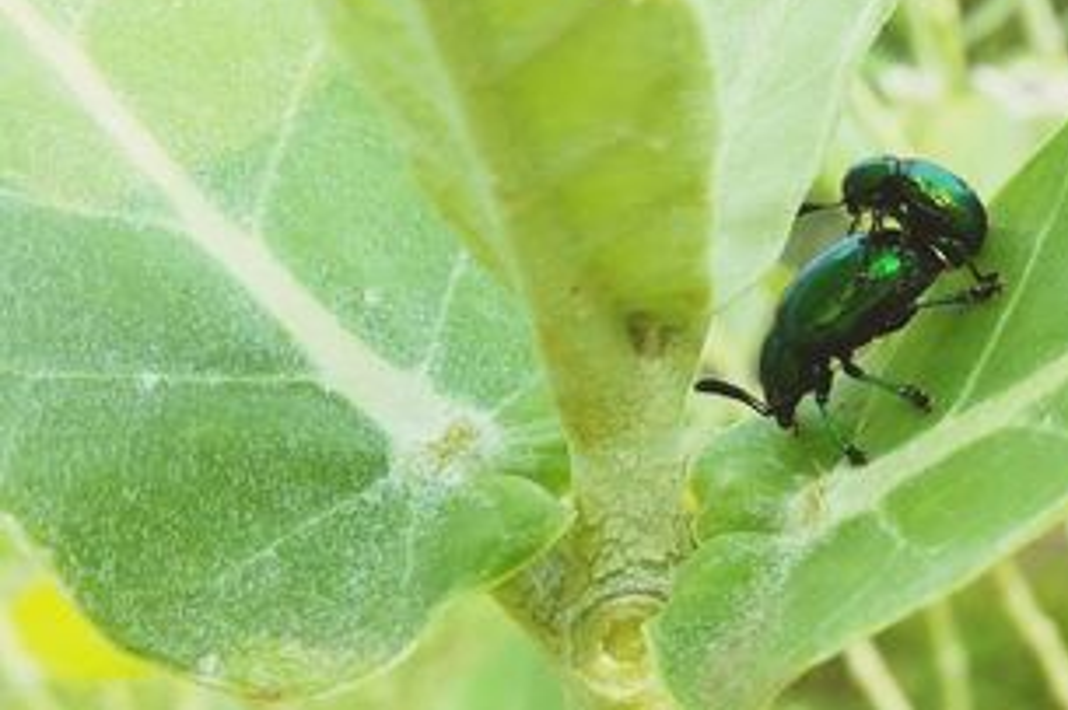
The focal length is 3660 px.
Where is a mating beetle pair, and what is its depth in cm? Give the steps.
Position in the image: (866, 288)
Edges: (765, 414), (954, 176)
Span in the image = √((954 - 765)² + (414 - 176)²) = 304 px
True span ≈ 1.6 cm
Distance = focal length · true span / span in the image = 3660 · 1.6 / 304 = 19.3 cm
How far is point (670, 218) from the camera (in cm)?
16.0
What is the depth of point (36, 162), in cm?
18.0
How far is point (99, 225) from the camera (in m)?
0.179
